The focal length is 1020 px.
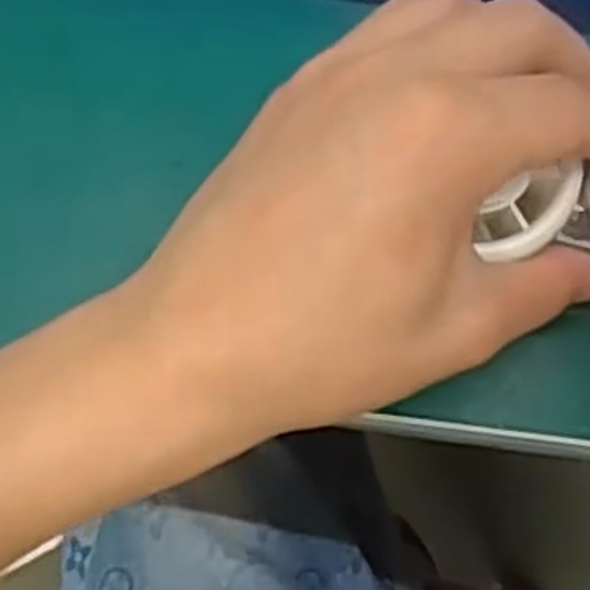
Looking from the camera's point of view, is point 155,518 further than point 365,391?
Yes

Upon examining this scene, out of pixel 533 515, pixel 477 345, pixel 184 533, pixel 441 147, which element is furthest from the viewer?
pixel 533 515

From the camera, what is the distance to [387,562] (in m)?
0.633

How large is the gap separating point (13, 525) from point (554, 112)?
0.144 m

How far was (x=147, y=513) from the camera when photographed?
1.575 ft

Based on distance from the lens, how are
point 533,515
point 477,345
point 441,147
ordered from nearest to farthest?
point 441,147 → point 477,345 → point 533,515

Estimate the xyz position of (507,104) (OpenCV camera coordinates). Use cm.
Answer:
(4.5, -4.0, 21.2)

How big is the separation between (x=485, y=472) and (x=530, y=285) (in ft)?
2.593

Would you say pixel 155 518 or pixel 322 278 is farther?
pixel 155 518

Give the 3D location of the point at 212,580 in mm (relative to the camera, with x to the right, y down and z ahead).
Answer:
(-37, 130, 463)

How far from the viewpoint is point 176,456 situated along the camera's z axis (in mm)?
218

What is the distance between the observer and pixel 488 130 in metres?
0.210

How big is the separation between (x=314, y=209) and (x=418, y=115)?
0.093 feet

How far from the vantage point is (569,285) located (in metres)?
0.256

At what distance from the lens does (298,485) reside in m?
0.500

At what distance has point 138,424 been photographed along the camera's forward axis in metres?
0.212

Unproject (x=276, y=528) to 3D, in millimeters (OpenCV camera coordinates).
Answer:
(-9, 113, 495)

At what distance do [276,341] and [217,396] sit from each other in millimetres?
17

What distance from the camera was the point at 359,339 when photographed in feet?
0.704

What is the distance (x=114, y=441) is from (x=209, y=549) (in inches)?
10.69

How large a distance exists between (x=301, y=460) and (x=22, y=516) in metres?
0.301

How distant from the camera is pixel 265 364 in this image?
213 millimetres

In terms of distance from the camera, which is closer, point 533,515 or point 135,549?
point 135,549
